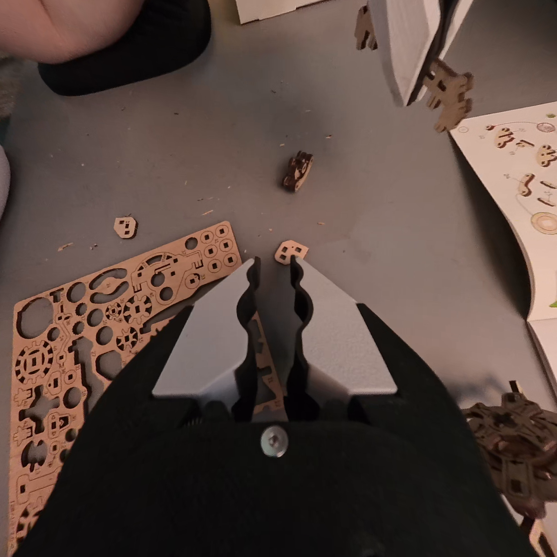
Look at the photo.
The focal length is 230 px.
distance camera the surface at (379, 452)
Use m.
approximately 0.048 m
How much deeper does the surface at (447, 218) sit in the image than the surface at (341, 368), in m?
approximately 0.089 m
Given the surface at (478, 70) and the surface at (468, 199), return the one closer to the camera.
the surface at (468, 199)
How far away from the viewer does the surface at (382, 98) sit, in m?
approximately 0.191 m
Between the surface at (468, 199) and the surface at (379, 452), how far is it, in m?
approximately 0.179 m
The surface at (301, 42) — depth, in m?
approximately 0.220 m
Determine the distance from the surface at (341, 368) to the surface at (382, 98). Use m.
approximately 0.222 m
